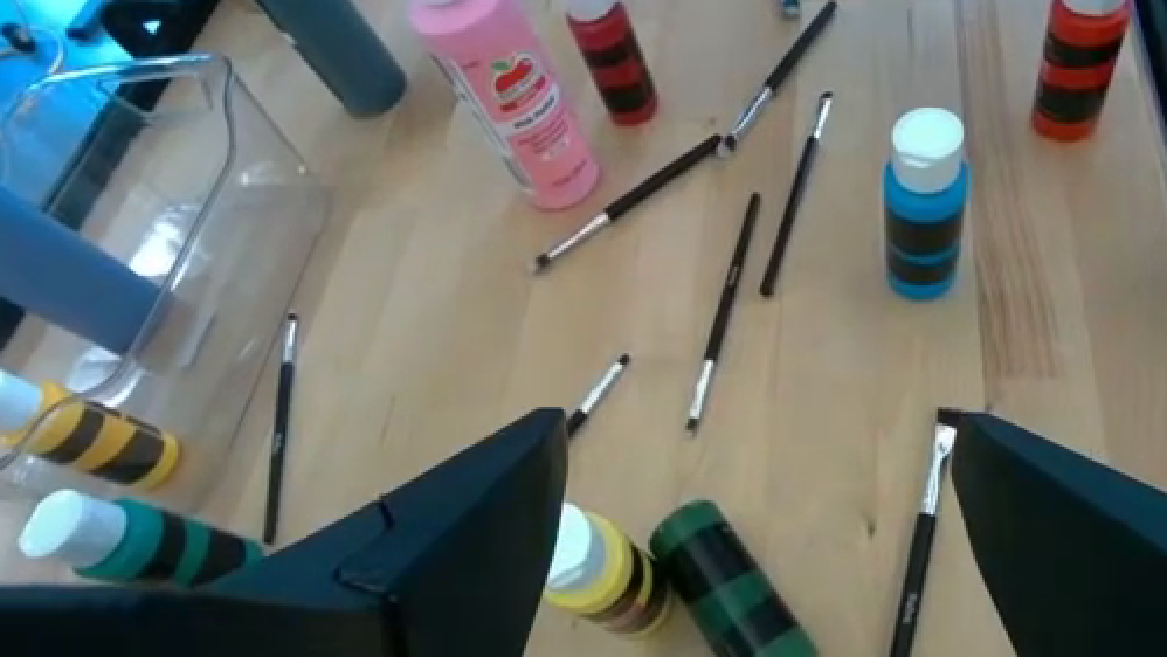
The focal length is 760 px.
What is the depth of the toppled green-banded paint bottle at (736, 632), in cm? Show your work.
Actual span: about 3.2 cm
Endpoints: (710, 649), (782, 604)
Span in the image = sqrt((782 - 710)^2 + (649 - 604)^2) = 85 px
Distance = focal length * actual span / span in the image = 760 * 3.2 / 85 = 28.6 cm
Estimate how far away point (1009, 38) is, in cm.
44.2
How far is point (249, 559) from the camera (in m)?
0.369
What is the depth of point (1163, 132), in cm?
39.0
